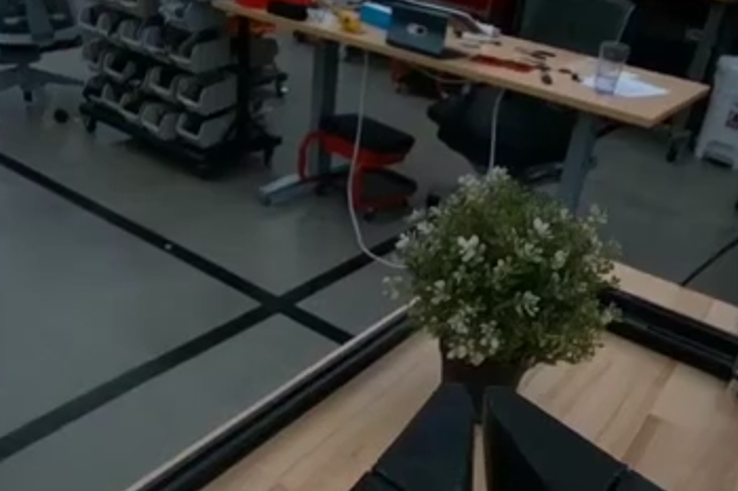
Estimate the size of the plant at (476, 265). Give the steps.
Real size ≈ 17.9 cm
Endpoints: (392, 253), (605, 284)
Size in the image = √((605 − 392)² + (284 − 253)²) = 215 px
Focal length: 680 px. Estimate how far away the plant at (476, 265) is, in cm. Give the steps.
Depth = focal length × real size / size in the image = 680 × 17.9 / 215 = 56.6 cm
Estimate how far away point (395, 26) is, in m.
2.49
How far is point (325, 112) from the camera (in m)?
3.39
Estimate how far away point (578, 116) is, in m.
2.31
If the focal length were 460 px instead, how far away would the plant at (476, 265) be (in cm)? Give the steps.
Depth = focal length × real size / size in the image = 460 × 17.9 / 215 = 38.3 cm
